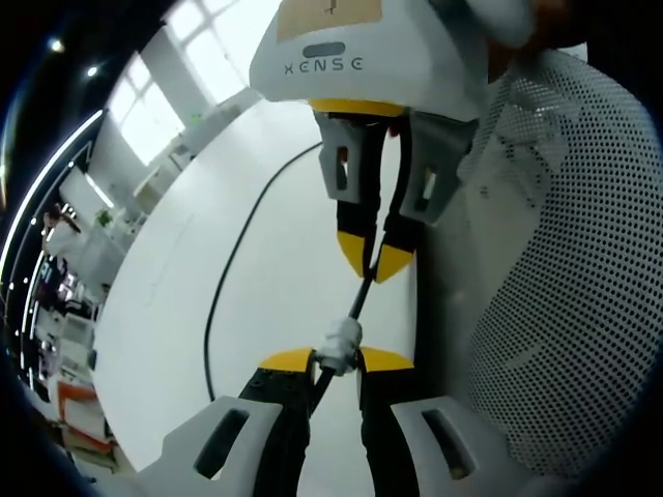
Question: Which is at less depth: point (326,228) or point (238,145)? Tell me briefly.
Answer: That's point (326,228).

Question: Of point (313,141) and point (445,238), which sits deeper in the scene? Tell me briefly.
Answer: Farther: point (313,141)

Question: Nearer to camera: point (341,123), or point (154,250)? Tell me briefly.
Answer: Should be point (341,123).

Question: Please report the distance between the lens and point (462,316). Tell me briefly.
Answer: 7.1 in from the camera.

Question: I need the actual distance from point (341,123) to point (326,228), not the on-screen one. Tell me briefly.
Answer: roughly 8.2 in

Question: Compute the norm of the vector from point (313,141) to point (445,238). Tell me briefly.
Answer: Around 16.9 in, point to point.

